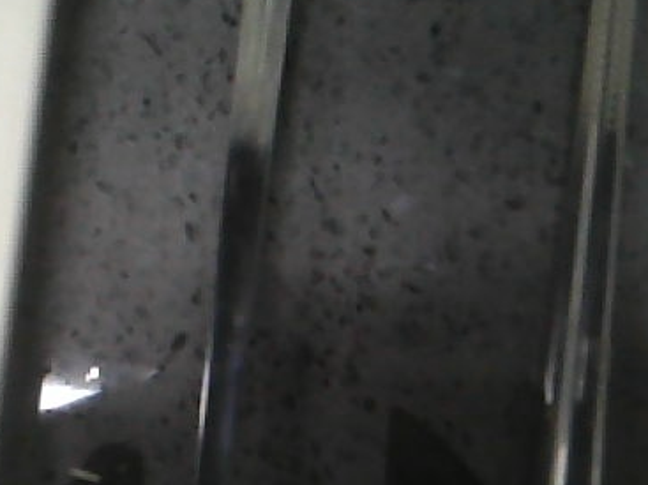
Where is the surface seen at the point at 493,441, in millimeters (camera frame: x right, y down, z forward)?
(29, 35, 153)

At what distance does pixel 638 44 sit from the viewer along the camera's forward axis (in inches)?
6.13

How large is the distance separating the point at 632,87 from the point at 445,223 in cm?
3.9

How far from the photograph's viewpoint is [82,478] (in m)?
0.10

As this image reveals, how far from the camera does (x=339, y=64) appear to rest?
0.15 metres

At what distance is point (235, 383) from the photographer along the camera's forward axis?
15.0cm

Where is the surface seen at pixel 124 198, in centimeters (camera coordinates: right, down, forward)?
(-3.5, -0.8, 14.9)

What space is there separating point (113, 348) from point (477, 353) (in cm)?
6.3

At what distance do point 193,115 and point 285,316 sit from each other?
0.04 m

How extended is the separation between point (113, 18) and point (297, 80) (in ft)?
0.11

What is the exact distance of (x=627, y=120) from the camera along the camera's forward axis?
0.15m

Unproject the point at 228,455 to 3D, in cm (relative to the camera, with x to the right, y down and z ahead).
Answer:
(-1.7, 3.7, 15.0)

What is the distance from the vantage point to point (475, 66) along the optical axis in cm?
15.4

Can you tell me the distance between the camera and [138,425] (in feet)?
0.49

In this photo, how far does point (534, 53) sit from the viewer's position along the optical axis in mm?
154

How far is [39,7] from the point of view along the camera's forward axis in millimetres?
145

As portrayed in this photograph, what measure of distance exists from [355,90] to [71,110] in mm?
49

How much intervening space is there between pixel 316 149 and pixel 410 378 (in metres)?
0.04
